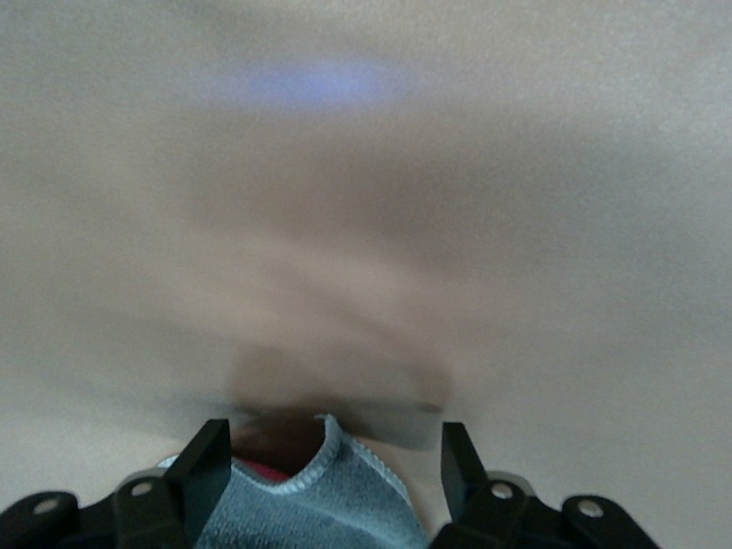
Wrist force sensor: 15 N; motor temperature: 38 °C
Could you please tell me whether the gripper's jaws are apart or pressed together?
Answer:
The gripper's jaws are apart.
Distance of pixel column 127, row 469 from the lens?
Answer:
The camera is 168 millimetres from pixel column 127, row 469.
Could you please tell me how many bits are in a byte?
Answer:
Eight bits.
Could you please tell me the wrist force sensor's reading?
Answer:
The wrist force sensor reads 15 N.
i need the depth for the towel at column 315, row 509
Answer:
It's about 154 millimetres away.
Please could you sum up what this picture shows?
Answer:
It shows a close view of a blue-grey cloth between two black gripper fingers, against a pale surface.
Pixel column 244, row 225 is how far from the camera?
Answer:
About 125 millimetres from the camera.
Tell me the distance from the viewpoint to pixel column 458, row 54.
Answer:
106 millimetres, roughly.
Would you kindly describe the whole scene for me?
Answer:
A blue-grey cloth with a stitched edge sits at the bottom of the view, with a bit of red showing beside it. Black gripper parts are visible in the lower corners. The rest is a pale, smooth surface with soft shadows and a faint bluish glow near the top.
